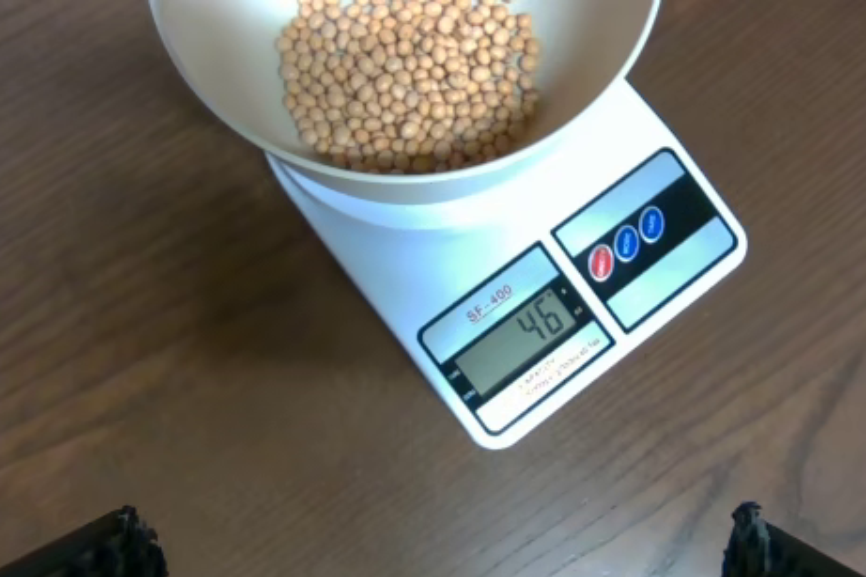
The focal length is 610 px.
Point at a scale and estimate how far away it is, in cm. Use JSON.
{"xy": [523, 279], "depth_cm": 25.9}
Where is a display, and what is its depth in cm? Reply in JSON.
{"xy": [540, 322], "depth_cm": 25.9}
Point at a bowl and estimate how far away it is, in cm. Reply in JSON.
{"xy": [218, 34], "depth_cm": 22.4}
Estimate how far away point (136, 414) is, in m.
0.266
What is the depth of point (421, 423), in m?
0.268
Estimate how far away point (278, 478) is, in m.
0.263
